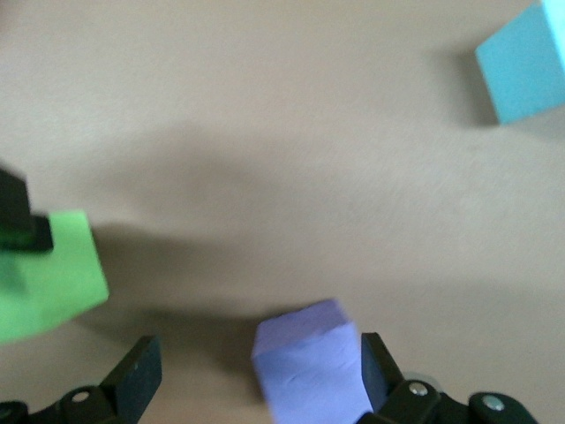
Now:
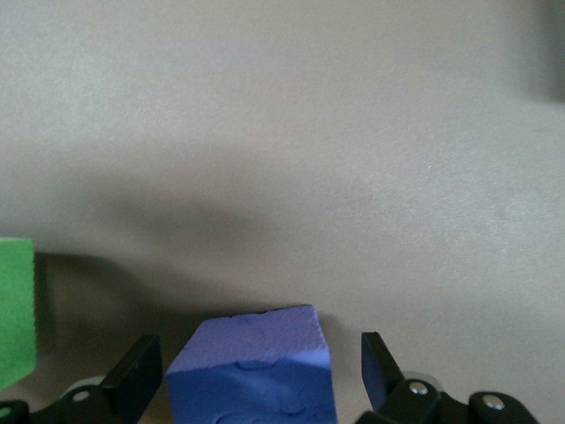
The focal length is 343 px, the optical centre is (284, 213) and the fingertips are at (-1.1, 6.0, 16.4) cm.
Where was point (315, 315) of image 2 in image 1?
[339, 304]
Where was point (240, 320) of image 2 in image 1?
[287, 318]
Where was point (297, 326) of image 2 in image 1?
[327, 314]
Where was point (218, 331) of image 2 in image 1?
[275, 326]
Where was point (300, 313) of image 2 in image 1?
[328, 304]
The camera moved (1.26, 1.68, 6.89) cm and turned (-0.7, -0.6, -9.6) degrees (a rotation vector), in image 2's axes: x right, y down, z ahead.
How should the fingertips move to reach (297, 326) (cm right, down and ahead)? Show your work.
Same point in image 1: (327, 314)
Lens distortion: small
With the camera's turn undone = (327, 314) rotated by (0.7, 0.6, 9.6) degrees = (313, 316)
Disparity in x = 313 - 297 = 16 px
Pixels from centre = 313 - 284 = 29 px
Depth = (focal length * move right - pixels from centre * move ahead) / disparity = (343 * 1.26 - 29 * 6.89) / 16 = (432.18 - 199.81) / 16 = 232.37 / 16 = 14.5 cm
Right of the camera = (x - centre x) * depth / focal length = (297 - 284) * 14.5 / 343 = 0.5 cm
Down from the camera = (y - centre y) * depth / focal length = (326 - 213) * 14.5 / 343 = 4.8 cm
Offset = (right, down, depth) - fingertips = (0.5, 4.8, 14.5) - (-1.1, 6.0, 16.4) = (1.6, -1.2, -1.9) cm
Would the fingertips close on that exact spot? maybe
